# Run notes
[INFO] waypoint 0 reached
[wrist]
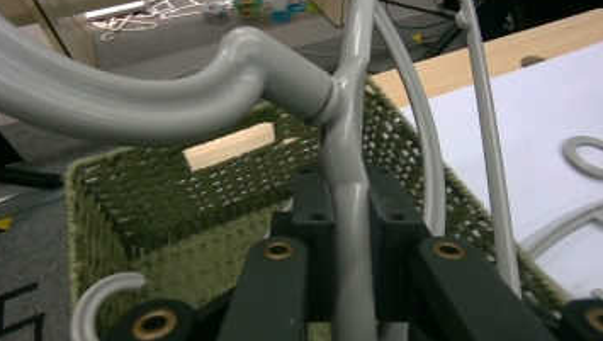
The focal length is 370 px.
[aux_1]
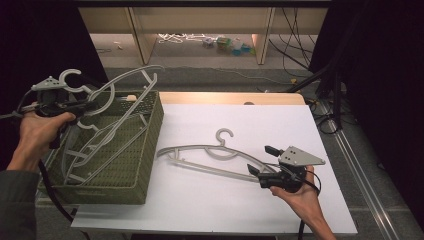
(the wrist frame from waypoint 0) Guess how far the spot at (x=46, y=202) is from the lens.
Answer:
126 centimetres.
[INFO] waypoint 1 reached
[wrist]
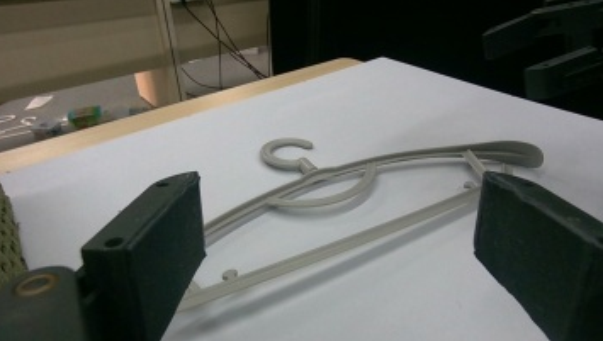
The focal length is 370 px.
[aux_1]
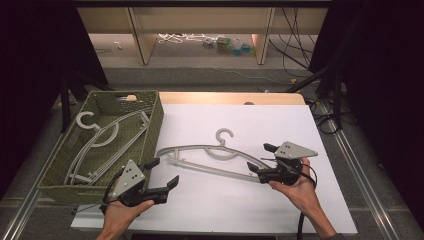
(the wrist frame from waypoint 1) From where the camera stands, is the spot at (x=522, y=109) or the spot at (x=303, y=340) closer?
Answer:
The spot at (x=303, y=340).
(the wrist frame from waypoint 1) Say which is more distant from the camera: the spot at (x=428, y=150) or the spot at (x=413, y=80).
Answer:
The spot at (x=413, y=80).
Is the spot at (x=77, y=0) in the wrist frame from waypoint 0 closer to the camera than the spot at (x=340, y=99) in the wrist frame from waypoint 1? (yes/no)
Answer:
No.
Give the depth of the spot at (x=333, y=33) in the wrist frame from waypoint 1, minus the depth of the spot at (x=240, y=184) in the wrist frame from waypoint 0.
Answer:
111 centimetres.
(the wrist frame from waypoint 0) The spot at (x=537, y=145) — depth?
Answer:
43 centimetres.
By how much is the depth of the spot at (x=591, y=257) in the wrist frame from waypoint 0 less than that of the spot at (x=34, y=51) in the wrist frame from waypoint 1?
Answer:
105 centimetres.
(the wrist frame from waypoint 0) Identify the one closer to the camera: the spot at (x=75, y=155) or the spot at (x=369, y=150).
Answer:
The spot at (x=369, y=150).
